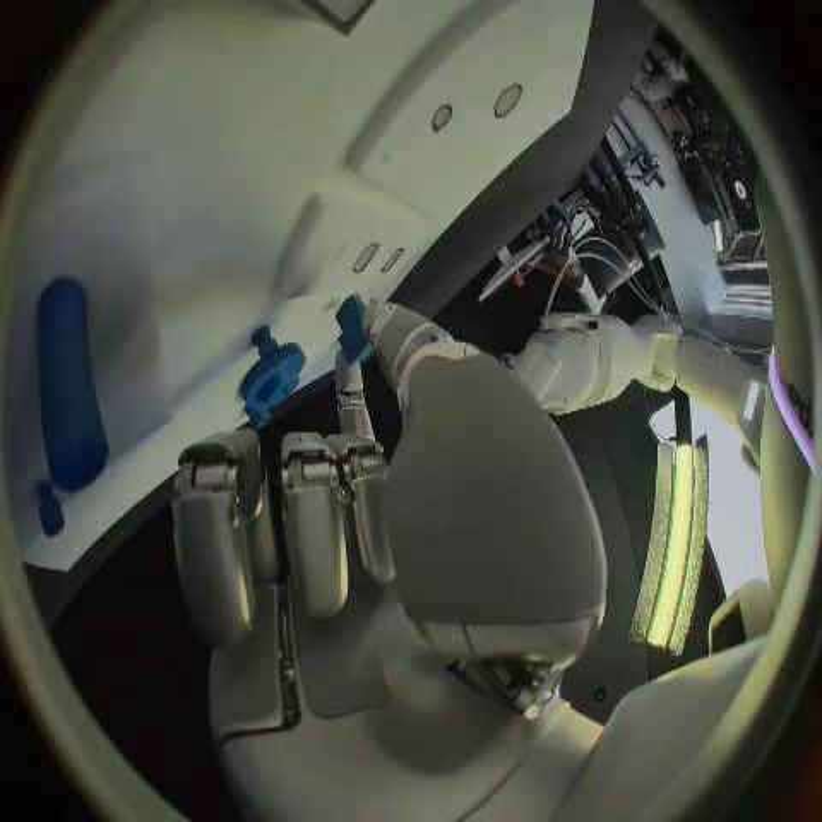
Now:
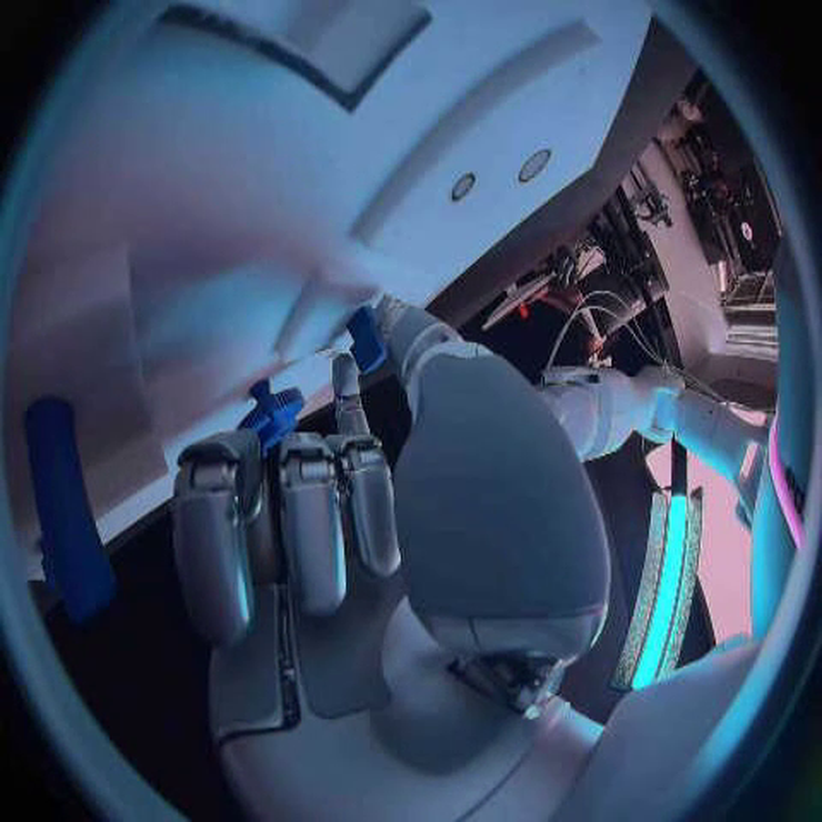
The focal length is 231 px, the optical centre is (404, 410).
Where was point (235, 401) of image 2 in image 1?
[237, 350]
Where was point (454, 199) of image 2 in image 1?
[435, 129]
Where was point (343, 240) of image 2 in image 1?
[335, 171]
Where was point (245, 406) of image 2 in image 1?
[247, 357]
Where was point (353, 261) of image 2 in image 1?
[345, 193]
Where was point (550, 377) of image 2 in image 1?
[549, 323]
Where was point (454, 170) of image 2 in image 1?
[433, 100]
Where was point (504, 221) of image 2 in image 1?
[487, 163]
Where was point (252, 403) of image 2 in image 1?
[254, 353]
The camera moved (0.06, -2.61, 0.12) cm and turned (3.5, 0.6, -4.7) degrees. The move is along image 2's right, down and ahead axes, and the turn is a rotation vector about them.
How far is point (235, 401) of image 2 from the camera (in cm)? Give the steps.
In image 1: (237, 350)
Lens distortion: too large to triangulate
Depth by eye: about 12.4 cm
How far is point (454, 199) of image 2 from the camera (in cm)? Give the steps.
In image 1: (435, 129)
Lens distortion: too large to triangulate
Depth by eye: about 8.5 cm
